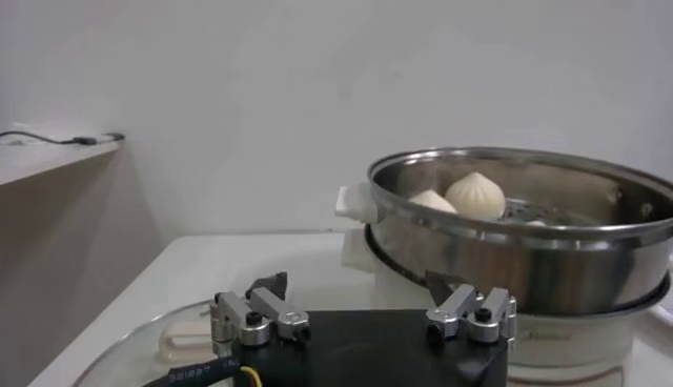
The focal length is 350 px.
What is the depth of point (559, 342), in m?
0.27
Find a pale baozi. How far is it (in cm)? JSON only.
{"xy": [475, 195], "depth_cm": 43.0}
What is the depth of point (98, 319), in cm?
49.5
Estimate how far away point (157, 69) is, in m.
0.65
